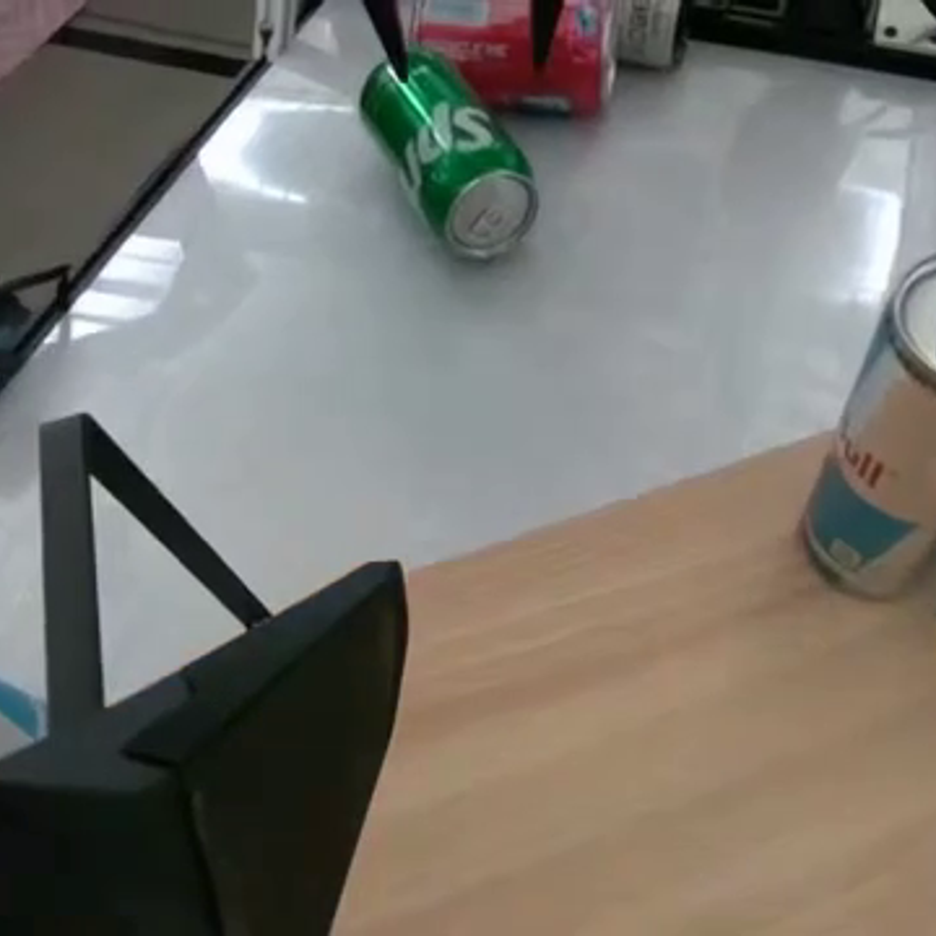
[request] Camera distance of the light-brown wooden shelf board at x=622, y=703?
[reply] Maybe 30.7 centimeters.
[request] To center the light-brown wooden shelf board at x=622, y=703 on the gripper's axis, what sideways and vertical motion is required?
[reply] Go 0.1 centimeters to the left and 13.2 centimeters down.
